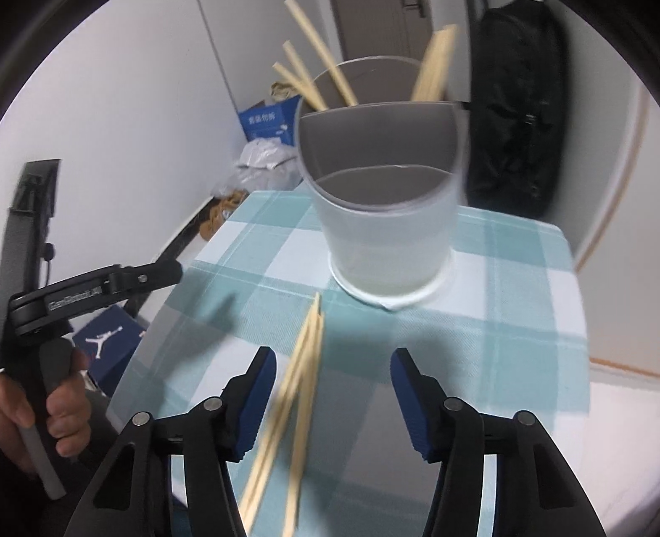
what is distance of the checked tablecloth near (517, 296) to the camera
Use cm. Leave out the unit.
18.6
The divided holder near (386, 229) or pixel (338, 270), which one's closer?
divided holder near (386, 229)
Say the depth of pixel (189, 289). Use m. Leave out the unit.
0.268
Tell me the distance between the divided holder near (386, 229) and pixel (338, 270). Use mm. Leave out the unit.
86
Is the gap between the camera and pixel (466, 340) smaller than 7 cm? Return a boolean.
False
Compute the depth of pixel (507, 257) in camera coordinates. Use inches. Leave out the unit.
8.5
